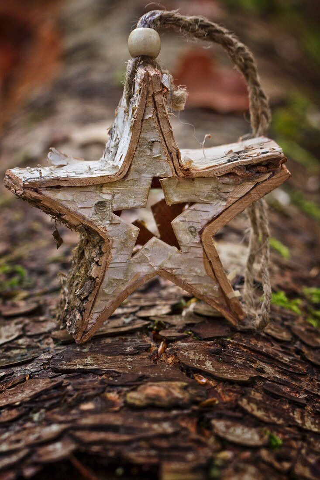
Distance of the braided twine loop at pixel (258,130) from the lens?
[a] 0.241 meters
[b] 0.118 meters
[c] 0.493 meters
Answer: [a]
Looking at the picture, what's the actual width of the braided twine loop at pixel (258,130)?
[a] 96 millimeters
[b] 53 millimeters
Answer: [b]
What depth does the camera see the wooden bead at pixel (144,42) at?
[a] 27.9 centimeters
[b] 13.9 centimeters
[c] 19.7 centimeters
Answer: [c]
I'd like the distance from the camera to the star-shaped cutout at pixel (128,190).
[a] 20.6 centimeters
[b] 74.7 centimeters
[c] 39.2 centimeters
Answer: [a]
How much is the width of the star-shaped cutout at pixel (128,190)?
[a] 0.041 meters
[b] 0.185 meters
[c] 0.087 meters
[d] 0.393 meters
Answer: [c]
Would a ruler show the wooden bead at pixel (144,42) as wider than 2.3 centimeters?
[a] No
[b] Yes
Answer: [a]
